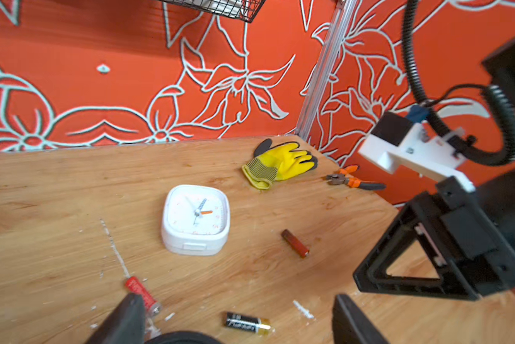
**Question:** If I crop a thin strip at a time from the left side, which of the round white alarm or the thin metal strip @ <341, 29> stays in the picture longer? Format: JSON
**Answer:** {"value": "the thin metal strip"}

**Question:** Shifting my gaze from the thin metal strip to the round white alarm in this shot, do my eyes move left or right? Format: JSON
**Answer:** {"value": "left"}

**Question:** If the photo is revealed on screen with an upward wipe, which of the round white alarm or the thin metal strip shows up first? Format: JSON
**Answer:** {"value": "the round white alarm"}

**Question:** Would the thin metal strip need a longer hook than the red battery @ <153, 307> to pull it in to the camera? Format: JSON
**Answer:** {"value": "yes"}

